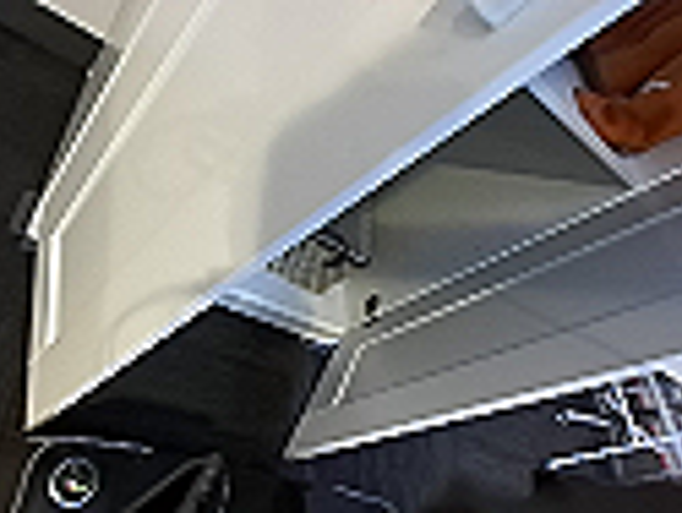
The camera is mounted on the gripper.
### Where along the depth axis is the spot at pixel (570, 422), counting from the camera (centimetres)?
212.9

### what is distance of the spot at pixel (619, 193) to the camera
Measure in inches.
33.9

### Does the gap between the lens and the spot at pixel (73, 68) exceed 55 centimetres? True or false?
True.

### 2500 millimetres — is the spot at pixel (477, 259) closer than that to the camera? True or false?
True.

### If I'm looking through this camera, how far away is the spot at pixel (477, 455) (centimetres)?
159.5

